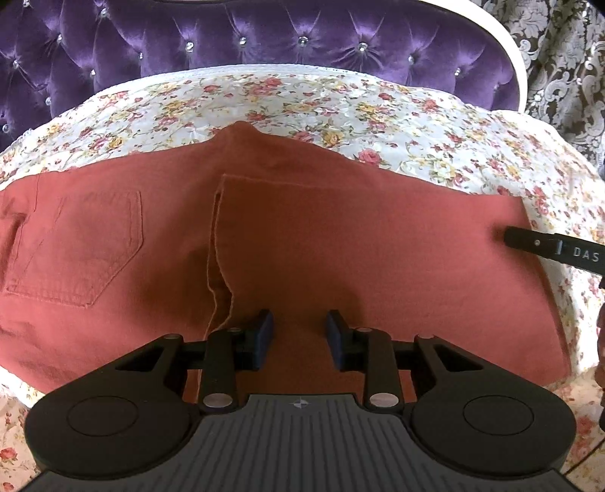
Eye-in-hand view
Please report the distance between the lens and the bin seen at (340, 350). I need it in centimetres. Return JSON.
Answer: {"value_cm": null}
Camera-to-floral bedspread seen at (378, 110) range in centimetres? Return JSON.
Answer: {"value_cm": 31.5}
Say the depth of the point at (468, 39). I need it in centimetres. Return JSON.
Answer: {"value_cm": 31.5}
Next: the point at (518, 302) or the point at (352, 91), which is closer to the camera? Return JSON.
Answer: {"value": "point at (518, 302)"}
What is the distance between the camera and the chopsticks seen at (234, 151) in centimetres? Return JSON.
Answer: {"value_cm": null}
